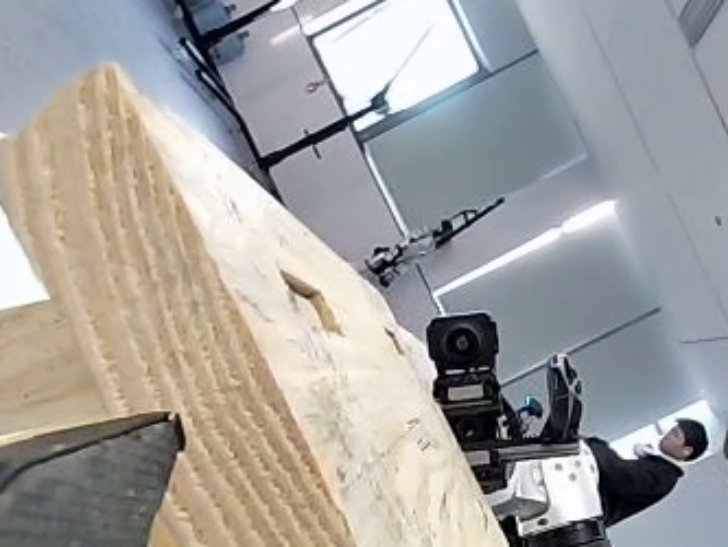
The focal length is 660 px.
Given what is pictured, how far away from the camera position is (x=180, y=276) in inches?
4.78

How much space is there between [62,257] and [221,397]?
38 mm

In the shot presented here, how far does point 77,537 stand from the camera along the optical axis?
7.7 cm

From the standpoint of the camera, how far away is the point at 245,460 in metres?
0.111

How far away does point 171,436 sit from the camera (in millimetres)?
102

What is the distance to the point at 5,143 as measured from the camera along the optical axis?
137mm

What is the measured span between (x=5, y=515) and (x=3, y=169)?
86mm

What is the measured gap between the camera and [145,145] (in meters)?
0.129

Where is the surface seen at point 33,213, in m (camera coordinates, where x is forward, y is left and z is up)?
(0.131, 0.056, 0.009)

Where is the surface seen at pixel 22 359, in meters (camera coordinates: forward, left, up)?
(0.148, 0.069, -0.019)

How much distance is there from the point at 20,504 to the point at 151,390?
0.049m

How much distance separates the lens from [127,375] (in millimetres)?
118

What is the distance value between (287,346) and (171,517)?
36mm

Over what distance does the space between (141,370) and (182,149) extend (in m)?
0.046

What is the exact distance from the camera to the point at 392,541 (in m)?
0.117

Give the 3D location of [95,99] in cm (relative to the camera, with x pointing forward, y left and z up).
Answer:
(13.4, 4.6, 2.9)

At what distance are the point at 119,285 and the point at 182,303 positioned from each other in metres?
0.012

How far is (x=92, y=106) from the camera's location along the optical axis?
0.134 m
